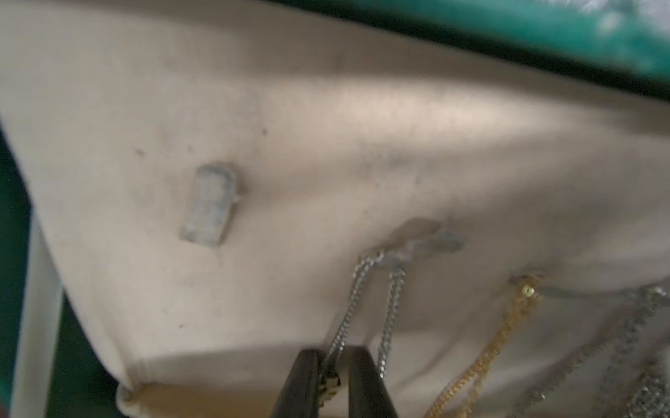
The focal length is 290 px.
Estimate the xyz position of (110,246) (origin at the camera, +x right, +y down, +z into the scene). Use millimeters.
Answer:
(-52, 8, 67)

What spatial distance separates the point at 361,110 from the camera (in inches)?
2.06

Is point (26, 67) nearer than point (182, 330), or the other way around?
point (26, 67)

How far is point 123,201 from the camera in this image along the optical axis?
61 mm

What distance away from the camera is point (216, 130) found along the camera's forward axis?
0.06 m

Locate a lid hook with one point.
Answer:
(421,240)

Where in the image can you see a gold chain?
(502,338)

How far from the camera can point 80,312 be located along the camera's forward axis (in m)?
0.07

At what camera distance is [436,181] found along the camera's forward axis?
0.06 m

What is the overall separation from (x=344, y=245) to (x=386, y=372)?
54 millimetres

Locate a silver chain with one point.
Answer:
[353, 302]

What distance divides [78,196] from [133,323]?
0.04 meters

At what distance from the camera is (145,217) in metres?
0.06

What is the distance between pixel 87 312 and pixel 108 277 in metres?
0.01

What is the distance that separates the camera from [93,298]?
0.07 meters

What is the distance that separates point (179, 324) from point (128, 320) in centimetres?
1.3

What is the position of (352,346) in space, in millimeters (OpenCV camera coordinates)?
(5, 40, 91)

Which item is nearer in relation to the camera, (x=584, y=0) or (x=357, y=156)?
(x=357, y=156)

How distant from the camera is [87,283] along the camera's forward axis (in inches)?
2.79

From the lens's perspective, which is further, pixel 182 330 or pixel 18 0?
pixel 182 330
